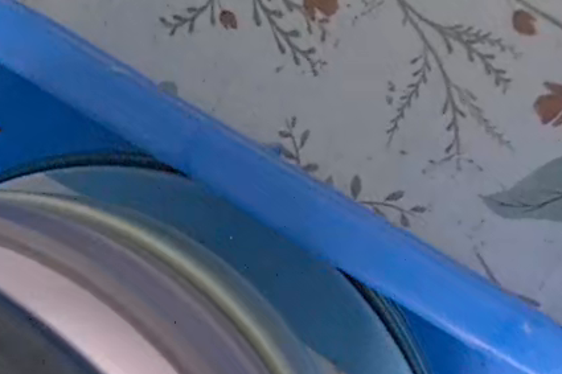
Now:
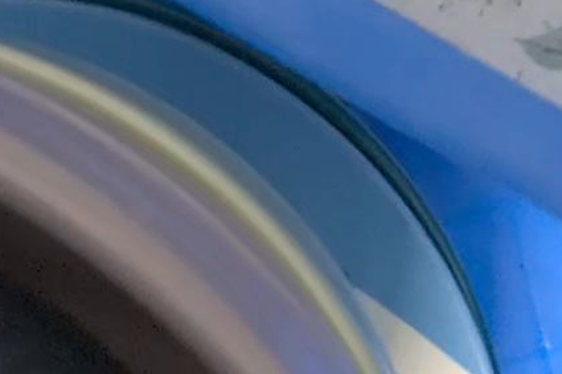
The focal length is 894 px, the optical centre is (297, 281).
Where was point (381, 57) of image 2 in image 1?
[322, 223]
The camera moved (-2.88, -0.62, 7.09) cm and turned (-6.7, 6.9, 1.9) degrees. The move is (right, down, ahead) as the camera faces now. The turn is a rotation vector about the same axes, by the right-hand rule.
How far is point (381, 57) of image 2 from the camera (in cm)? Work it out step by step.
In image 1: (322, 223)
Lens distortion: small, but non-square pixels can throw off triangulation
Depth by eye ~ 11.4 cm
